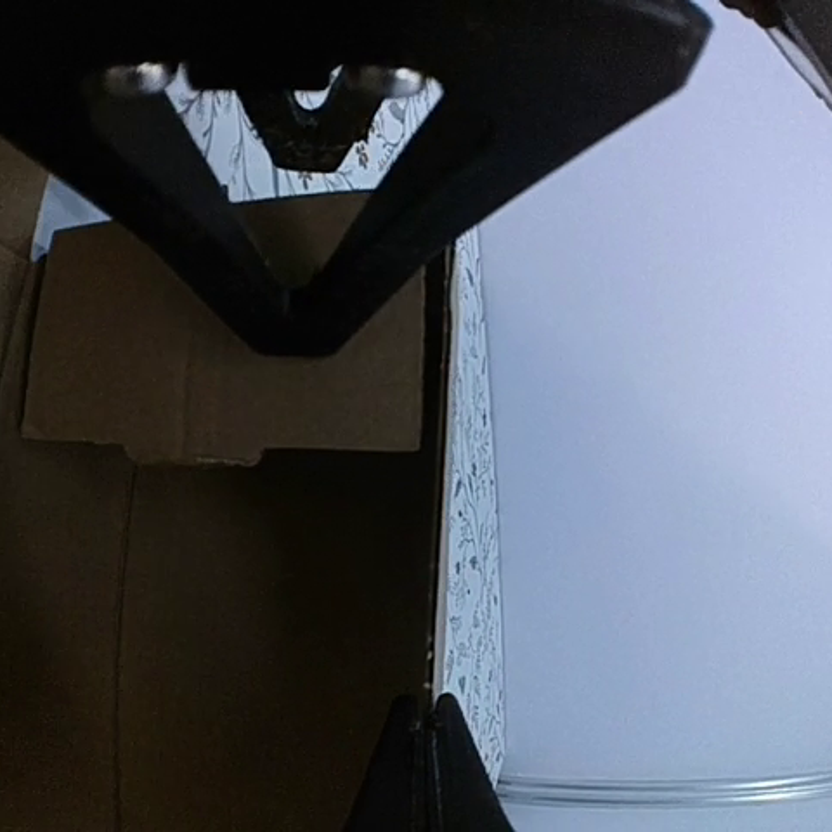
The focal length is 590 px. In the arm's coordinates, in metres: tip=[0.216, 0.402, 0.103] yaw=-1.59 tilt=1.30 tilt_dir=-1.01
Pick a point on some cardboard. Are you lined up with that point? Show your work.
Cardboard: at (139, 371)
Spot straight below the gripper: (62, 642)
Gap right in the image: about -0.010 m, after correcting for the viewing angle (in raw pixels, the point is right of the landing spot)
Gap up in the image: about 0.064 m
Image right, in the arm's axes = (cos(yaw), sin(yaw)) = (cos(-1.59), sin(-1.59)) = (-0.019, -1.000)
Image up, in the arm's axes = (-sin(yaw), cos(yaw)) = (1.000, -0.019)
Move = gap right * image right + gap up * image up = -0.010 * (-0.019, -1.000) + 0.064 * (1.000, -0.019) = (0.064, 0.009) m
Goal = tip + move = (0.216, 0.402) + (0.064, 0.009) = (0.280, 0.411) m
Length of the move = sqrt(0.064^2 + 0.009^2) = 0.065 m
Lined up (within 0.02 m)? 0.065 >= 0.02, so no
